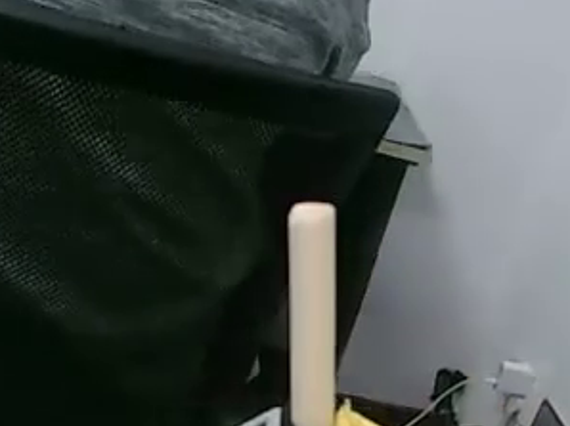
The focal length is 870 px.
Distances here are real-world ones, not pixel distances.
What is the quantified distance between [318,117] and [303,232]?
52.2cm

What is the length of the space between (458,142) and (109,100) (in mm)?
1256

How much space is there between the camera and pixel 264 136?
668 mm

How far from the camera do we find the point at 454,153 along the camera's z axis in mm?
1797

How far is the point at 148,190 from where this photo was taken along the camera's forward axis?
2.181ft

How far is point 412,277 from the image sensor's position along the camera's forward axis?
1.877m

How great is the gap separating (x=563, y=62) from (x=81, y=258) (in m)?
1.233

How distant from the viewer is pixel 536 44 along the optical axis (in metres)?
1.680

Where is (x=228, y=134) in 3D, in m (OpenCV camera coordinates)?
(-0.042, -0.058, 0.663)

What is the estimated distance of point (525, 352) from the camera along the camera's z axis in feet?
5.228

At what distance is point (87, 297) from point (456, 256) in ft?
4.059

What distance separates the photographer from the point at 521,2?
5.528 ft

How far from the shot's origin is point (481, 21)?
1.727 metres

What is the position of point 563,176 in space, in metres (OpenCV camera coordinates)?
(0.502, -0.066, 1.546)

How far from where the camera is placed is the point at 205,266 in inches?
27.99

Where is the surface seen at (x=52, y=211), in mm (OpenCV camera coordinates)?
(-173, -1, 667)

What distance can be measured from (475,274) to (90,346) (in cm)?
122.3

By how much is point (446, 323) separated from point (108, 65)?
4.528ft
